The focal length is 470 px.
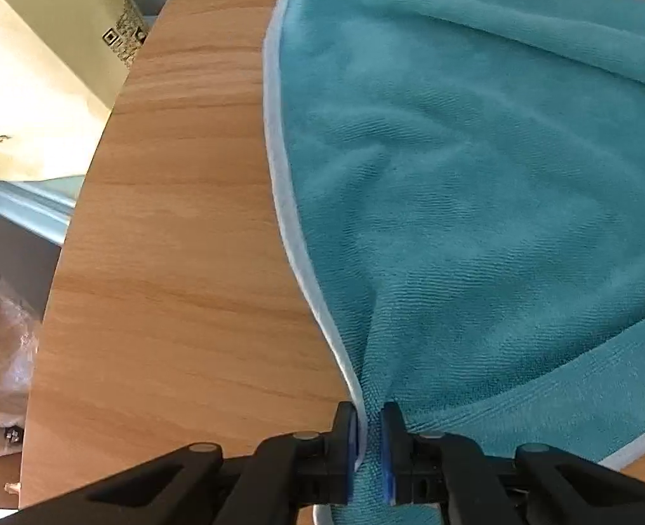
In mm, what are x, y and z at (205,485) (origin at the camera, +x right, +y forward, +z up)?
(-21, 75, -39)

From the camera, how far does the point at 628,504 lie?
5.6cm

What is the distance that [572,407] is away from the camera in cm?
12.7

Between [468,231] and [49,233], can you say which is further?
[49,233]

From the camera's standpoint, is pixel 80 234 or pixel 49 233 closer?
pixel 80 234

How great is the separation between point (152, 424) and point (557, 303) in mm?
171

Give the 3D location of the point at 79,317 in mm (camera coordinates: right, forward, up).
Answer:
(-124, 216, -26)

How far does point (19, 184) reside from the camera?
0.399 m

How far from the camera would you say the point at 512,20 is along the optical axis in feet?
0.558

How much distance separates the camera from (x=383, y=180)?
0.530ft

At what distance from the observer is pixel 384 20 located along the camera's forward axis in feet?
0.624

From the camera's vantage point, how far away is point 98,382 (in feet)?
0.668

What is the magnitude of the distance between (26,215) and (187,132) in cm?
28.5

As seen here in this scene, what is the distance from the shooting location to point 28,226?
15.99 inches

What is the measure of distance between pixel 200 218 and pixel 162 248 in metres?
0.023

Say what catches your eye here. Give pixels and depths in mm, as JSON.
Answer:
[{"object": "towel", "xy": [528, 168], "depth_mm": 154}, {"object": "table", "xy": [166, 257], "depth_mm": 213}]

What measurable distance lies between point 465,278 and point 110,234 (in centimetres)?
17.5
